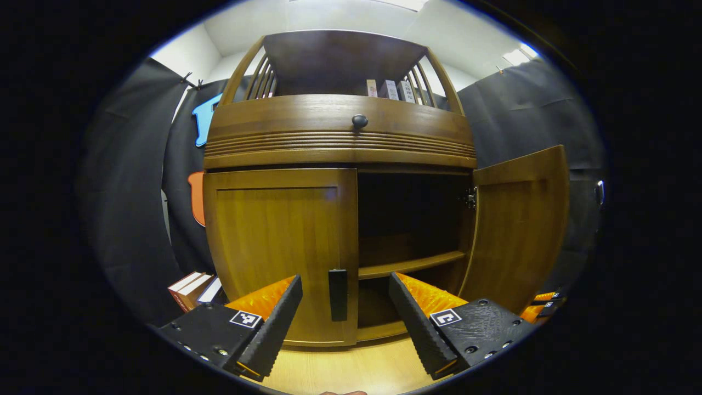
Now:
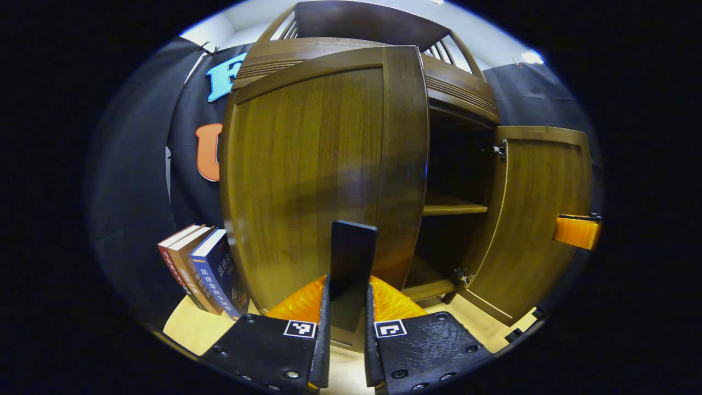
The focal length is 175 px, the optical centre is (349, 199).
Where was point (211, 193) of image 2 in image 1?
[206, 240]
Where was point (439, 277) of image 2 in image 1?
hidden
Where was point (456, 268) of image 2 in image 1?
hidden
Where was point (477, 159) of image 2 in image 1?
[454, 207]
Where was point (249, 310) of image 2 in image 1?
hidden
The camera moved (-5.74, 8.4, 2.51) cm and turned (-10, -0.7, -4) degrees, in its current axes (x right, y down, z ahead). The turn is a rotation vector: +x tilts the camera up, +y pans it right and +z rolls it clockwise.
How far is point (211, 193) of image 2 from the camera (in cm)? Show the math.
In image 1: (206, 240)
Lens distortion: too large to triangulate
Depth ≈ 56.1 cm
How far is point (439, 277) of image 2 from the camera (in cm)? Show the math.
In image 1: hidden, so can't triangulate
Depth ≈ 42.9 cm
